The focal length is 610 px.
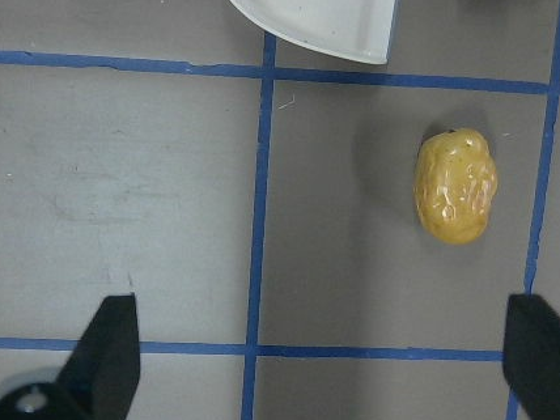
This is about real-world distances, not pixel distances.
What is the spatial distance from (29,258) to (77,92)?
142 mm

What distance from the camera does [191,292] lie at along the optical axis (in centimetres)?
50.9

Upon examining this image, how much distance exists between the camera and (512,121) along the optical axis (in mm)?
513

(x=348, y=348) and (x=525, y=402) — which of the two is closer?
(x=525, y=402)

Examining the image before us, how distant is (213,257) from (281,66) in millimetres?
168

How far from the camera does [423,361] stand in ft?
1.737

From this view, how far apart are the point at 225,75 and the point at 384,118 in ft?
0.449

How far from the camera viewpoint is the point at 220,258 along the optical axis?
0.508 metres

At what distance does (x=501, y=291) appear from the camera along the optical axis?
528mm

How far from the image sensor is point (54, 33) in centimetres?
47.7

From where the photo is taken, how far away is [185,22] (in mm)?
484

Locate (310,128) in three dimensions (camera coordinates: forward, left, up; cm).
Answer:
(50.1, -2.6, 6.8)

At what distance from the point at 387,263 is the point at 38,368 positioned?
0.999 ft

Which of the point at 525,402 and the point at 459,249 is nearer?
the point at 525,402

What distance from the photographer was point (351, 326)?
0.522 meters

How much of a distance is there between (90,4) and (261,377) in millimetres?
339

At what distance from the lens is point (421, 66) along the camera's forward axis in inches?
19.77

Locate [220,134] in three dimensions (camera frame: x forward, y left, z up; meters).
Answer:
(0.496, 0.049, 0.063)

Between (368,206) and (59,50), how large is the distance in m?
0.284

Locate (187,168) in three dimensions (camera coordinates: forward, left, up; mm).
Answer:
(497, 76, 35)
